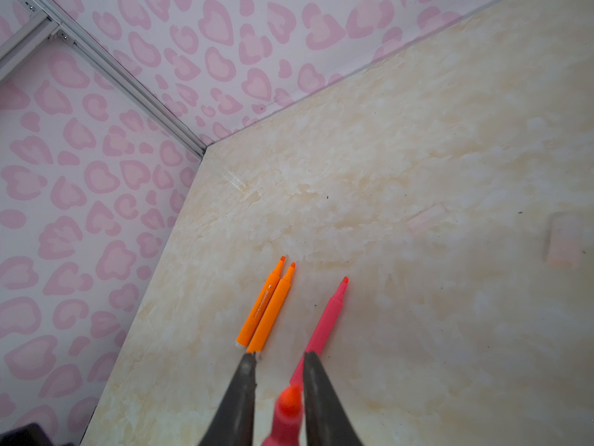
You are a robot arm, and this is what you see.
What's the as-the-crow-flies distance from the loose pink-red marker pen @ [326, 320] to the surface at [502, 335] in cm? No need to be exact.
14
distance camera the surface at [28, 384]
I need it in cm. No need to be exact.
42
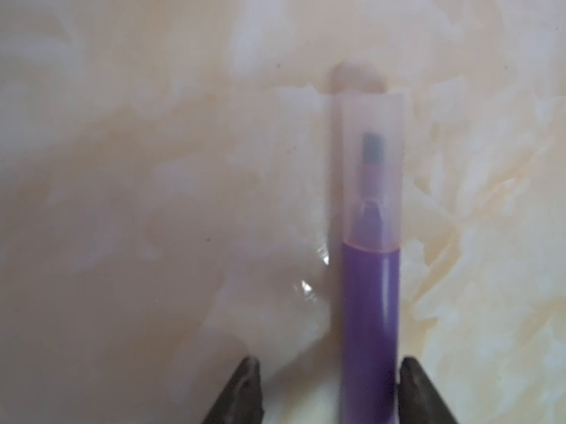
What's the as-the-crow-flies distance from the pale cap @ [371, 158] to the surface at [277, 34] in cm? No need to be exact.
4
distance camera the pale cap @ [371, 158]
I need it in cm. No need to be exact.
10
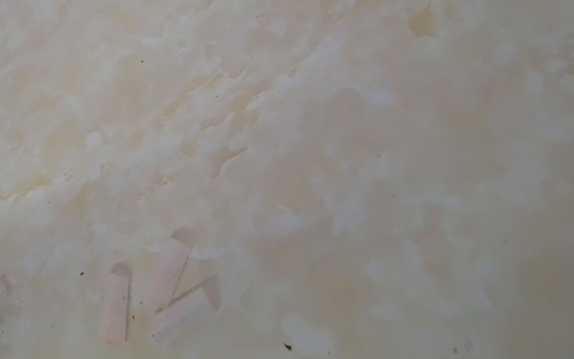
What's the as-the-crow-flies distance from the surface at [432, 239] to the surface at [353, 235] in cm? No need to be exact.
4
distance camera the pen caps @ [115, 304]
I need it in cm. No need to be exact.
28
